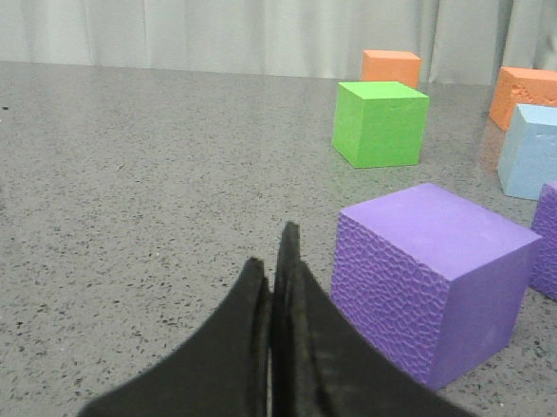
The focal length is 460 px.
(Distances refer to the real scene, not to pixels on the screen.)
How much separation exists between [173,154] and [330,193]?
0.150 m

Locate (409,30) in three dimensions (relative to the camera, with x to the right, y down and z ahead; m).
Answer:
(0.199, -0.271, 0.700)

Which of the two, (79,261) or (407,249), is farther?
(79,261)

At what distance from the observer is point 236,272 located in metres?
0.262

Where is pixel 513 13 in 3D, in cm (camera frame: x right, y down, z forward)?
(34.7, -28.8, 67.8)

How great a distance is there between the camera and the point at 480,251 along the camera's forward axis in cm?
18.1

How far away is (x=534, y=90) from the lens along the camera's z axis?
49.2 cm

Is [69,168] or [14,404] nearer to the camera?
[14,404]

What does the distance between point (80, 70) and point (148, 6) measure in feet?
0.461

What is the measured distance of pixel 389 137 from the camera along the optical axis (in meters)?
0.396

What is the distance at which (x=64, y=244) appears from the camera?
279mm

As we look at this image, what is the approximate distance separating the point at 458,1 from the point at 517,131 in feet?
1.305

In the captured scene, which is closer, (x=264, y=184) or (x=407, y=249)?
(x=407, y=249)

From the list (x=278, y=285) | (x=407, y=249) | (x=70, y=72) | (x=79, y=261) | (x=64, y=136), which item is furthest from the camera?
(x=70, y=72)

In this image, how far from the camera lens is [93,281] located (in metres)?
0.251

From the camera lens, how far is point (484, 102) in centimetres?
63.0

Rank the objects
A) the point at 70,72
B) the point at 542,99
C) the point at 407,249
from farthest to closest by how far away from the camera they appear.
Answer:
the point at 70,72 → the point at 542,99 → the point at 407,249

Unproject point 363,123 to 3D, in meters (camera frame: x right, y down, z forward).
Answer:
(0.071, -0.071, 0.384)

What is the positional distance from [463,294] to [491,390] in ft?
0.178

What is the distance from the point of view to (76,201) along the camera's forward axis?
329mm

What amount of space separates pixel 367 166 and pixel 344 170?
0.021m

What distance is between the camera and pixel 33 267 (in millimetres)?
259

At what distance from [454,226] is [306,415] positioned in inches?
5.83
